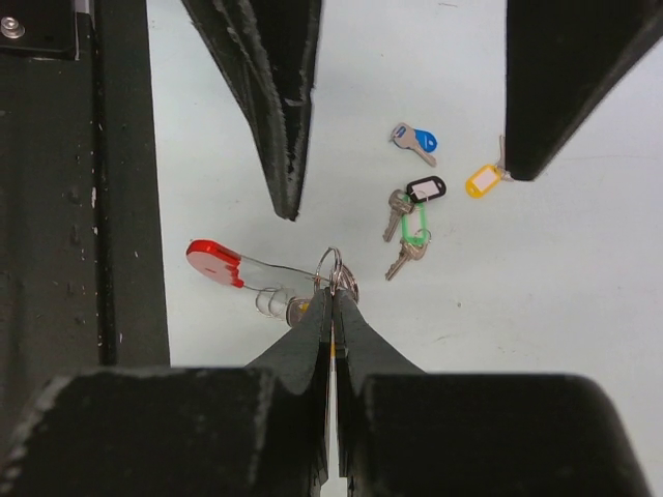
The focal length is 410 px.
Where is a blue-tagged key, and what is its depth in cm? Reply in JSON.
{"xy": [427, 140], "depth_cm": 39.8}
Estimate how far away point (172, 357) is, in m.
0.283
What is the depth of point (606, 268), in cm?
44.9
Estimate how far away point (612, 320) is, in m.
0.435
